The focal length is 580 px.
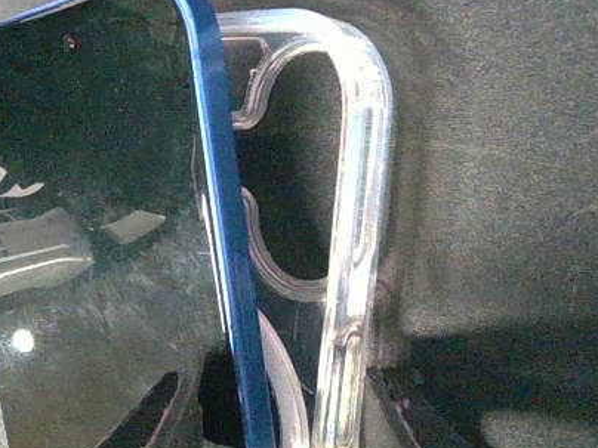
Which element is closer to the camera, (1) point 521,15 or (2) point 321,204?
(1) point 521,15

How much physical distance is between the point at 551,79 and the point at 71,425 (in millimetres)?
111

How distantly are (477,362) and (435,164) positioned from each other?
3.1 cm

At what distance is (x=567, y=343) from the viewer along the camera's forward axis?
82mm

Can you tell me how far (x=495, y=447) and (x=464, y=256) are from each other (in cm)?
2.9

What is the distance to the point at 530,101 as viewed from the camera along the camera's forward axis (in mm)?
81

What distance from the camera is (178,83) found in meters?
0.086

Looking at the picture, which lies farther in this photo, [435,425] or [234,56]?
[234,56]

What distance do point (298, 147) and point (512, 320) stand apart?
45 millimetres

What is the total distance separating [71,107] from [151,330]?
42mm

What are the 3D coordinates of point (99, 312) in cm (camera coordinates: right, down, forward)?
(-3.8, 1.7, 10.9)

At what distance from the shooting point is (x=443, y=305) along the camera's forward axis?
0.092 metres

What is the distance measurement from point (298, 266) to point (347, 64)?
37 millimetres

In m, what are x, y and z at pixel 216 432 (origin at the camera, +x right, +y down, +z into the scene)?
(-0.013, 0.034, 0.095)

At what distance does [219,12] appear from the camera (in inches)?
4.30

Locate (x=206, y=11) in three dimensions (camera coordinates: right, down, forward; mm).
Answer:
(-14, -32, 84)

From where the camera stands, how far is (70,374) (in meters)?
0.118

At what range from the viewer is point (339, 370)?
0.301ft

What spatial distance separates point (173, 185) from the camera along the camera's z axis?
9.1cm

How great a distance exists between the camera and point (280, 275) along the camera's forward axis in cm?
10.5
